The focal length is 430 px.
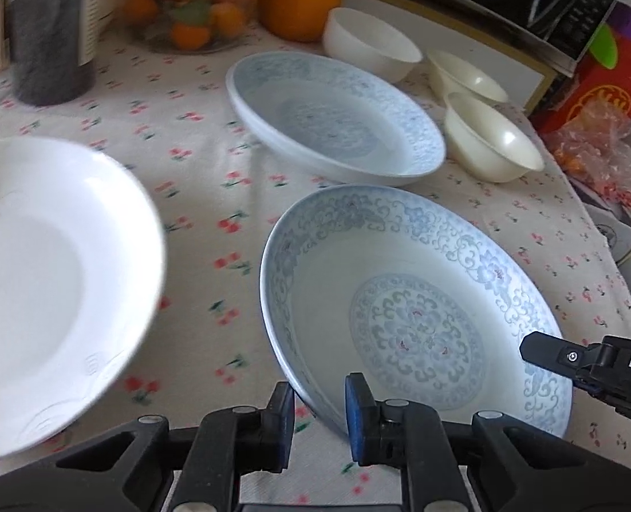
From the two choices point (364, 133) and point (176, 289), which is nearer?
point (176, 289)

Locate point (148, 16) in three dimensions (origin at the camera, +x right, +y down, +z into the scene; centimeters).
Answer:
(-15.8, -23.1, 33.8)

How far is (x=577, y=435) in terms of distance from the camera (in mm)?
221

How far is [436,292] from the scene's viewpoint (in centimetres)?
23.3

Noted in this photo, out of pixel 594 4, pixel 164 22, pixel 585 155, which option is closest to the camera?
pixel 164 22

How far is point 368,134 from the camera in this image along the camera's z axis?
35.0 centimetres

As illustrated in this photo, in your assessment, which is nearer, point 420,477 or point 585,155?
point 420,477

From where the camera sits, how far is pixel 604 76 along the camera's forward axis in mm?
644

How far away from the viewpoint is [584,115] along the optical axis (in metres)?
0.714

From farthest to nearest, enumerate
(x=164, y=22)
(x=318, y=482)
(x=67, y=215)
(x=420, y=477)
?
1. (x=164, y=22)
2. (x=67, y=215)
3. (x=318, y=482)
4. (x=420, y=477)

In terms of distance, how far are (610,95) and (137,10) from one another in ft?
2.811

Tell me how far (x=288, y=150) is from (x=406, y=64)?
22.2 centimetres

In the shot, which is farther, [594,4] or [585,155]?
[585,155]

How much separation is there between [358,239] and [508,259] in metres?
0.092

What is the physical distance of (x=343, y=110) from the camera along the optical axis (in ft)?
1.191

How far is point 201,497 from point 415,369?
0.154m

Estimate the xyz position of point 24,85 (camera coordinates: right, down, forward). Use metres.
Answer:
(-0.216, -0.133, 0.246)

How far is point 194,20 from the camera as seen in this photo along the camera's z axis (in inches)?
13.30

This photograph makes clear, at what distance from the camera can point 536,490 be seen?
0.058 metres

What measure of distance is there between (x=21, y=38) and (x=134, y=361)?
24.4cm

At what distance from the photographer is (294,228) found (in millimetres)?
204

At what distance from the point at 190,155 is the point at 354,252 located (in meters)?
0.127

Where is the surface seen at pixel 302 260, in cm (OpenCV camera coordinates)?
(-0.6, 0.2, 20.8)
